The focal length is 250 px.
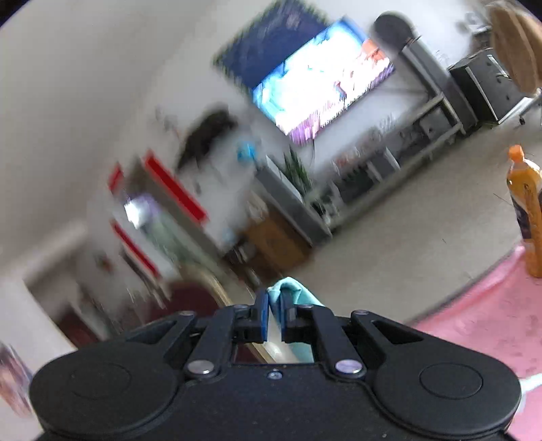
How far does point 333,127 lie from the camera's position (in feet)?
6.491

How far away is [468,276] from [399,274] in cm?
45.3

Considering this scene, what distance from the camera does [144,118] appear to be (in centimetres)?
235.3

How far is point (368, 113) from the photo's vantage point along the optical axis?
1.859 meters

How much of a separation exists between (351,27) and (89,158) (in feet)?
10.235

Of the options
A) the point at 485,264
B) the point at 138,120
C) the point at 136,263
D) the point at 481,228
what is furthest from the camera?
the point at 136,263

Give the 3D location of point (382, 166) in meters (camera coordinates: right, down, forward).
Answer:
(0.849, -0.579, 1.892)

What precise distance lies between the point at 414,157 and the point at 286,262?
58.58 inches

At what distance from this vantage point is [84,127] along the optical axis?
1.888 meters

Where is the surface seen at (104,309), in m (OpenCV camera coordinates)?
(-3.229, 1.331, 3.852)

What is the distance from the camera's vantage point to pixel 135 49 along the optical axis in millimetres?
1546

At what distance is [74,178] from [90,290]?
2.437 meters

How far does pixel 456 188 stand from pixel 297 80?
1.509 m

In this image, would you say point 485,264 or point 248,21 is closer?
point 485,264

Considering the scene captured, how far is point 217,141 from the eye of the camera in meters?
2.272

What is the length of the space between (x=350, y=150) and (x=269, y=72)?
990 mm

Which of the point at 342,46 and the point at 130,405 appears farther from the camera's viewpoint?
the point at 342,46

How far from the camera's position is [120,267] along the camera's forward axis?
3.333 m

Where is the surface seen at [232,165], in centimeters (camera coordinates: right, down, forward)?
(-43.3, -69.8, 235.6)

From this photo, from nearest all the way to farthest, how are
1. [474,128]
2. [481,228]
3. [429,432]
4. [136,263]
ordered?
1. [429,432]
2. [481,228]
3. [474,128]
4. [136,263]

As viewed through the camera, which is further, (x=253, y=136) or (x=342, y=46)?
(x=253, y=136)

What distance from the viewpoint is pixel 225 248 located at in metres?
2.499

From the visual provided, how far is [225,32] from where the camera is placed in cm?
180.5
